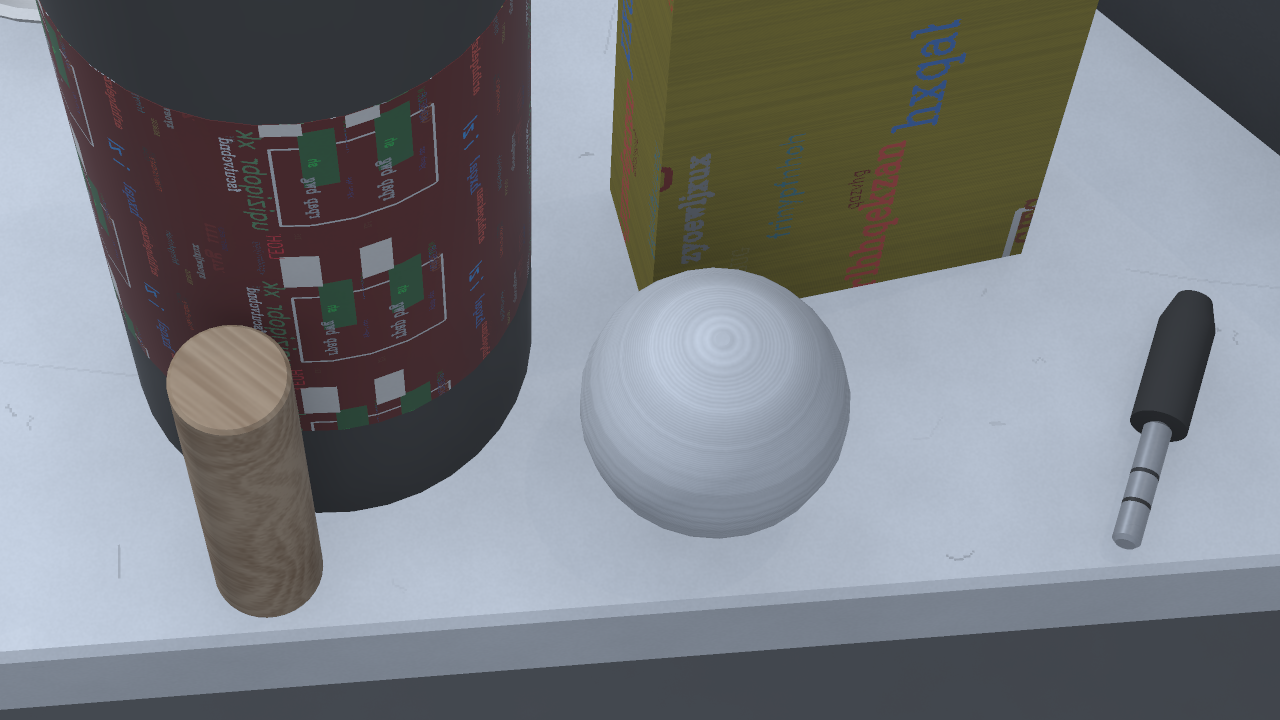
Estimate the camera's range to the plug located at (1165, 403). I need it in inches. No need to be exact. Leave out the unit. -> 24
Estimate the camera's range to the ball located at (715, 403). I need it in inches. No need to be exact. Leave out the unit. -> 22
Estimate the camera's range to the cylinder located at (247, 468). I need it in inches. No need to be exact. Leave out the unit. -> 21
